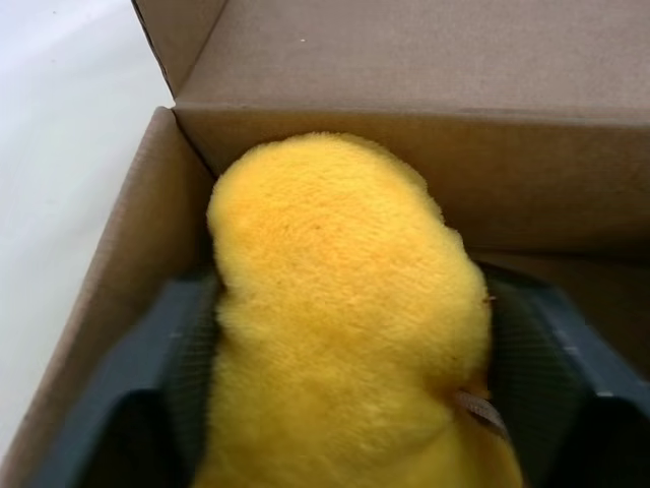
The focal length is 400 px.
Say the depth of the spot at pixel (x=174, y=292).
Approximately 2.8 in
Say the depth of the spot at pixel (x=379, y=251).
Approximately 2.8 in
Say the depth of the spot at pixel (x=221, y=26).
Approximately 4.4 in
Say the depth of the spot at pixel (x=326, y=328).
Approximately 2.7 in
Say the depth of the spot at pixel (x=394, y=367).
Approximately 2.7 in
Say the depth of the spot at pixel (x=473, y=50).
Approximately 3.8 in
